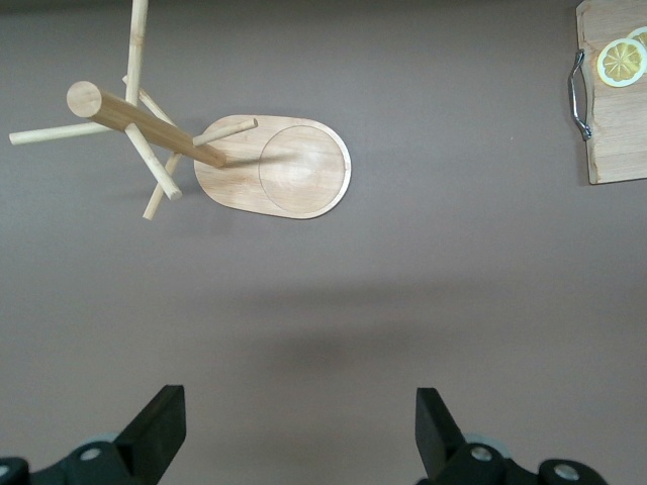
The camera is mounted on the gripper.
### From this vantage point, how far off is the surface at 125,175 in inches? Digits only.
21.9

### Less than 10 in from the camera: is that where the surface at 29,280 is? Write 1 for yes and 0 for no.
0

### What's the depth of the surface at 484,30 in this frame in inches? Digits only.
20.5

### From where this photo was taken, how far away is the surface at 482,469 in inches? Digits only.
3.8

